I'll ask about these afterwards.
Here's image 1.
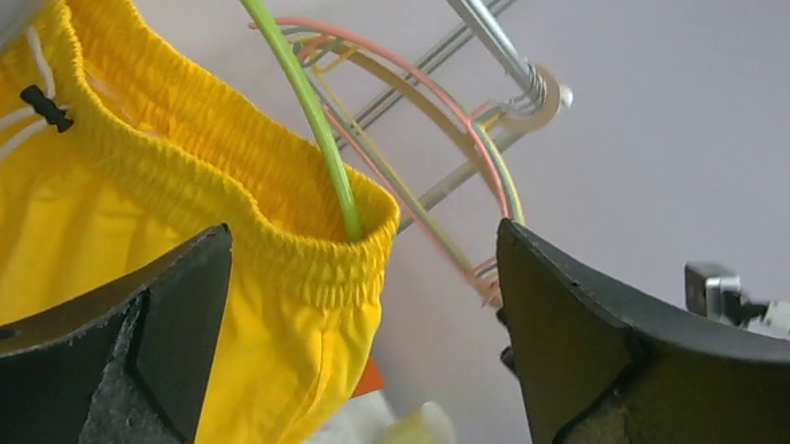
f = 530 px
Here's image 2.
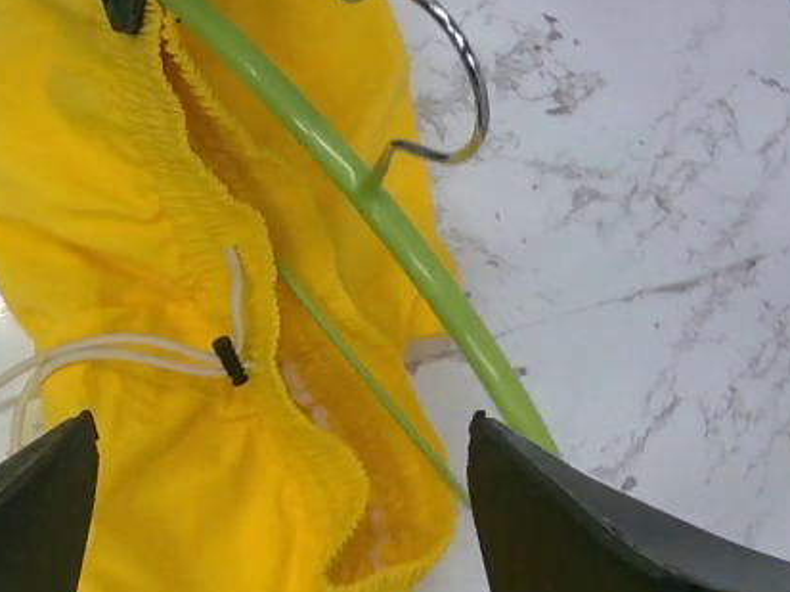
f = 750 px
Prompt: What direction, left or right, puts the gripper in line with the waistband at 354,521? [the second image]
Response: right

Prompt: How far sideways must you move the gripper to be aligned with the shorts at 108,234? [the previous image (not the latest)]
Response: 128 mm to the left

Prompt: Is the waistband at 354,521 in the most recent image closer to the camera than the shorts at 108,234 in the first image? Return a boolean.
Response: false

